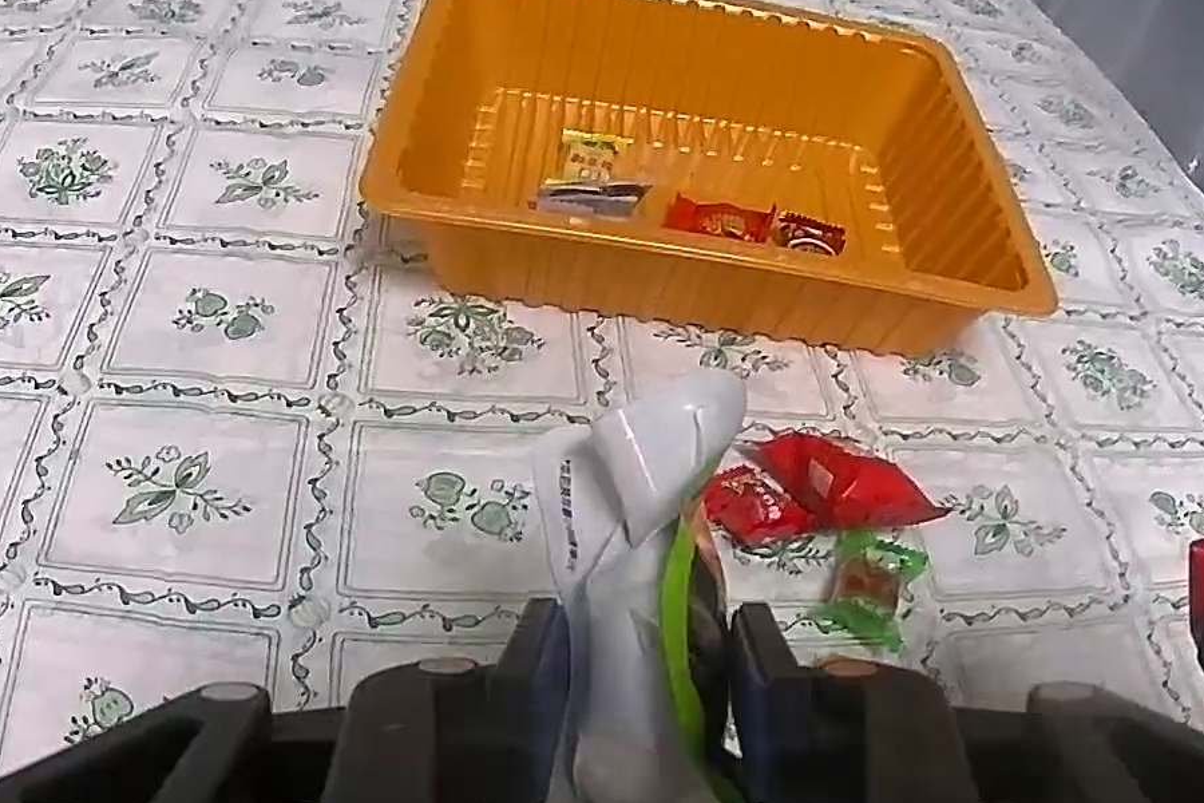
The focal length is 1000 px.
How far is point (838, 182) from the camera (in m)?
0.508
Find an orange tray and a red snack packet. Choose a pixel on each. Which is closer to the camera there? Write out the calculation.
Orange tray: pixel (733, 99), depth ≈ 51.7 cm
Red snack packet: pixel (852, 491), depth ≈ 32.6 cm
Comparison: 32.6 < 51.7
Answer: red snack packet
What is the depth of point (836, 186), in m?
0.506
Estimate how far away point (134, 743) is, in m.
0.082
